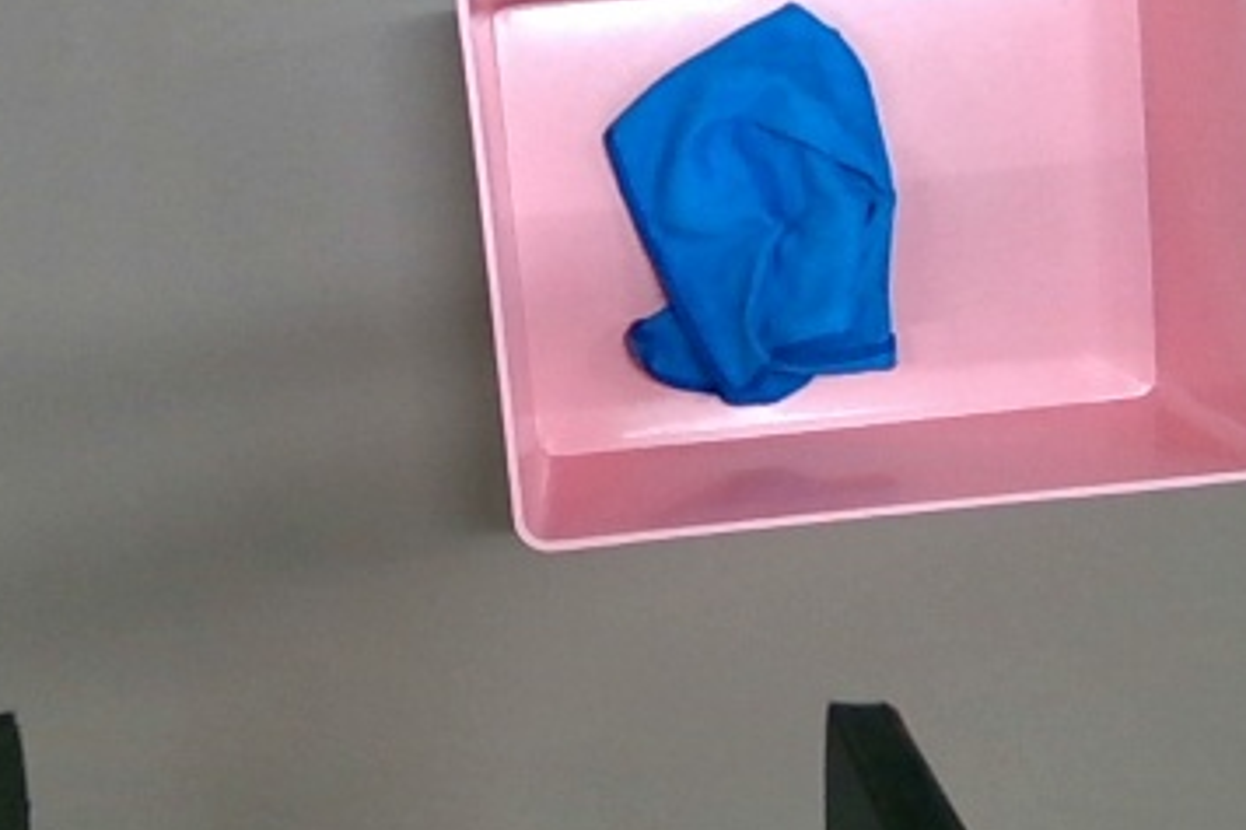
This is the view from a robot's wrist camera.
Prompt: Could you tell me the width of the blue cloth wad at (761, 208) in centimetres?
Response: About 11.7 centimetres.

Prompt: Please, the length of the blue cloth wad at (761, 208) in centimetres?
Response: About 16.9 centimetres.

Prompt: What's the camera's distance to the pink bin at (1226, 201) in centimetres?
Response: About 56.8 centimetres.

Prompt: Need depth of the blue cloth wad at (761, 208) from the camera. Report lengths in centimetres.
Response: About 61.7 centimetres.

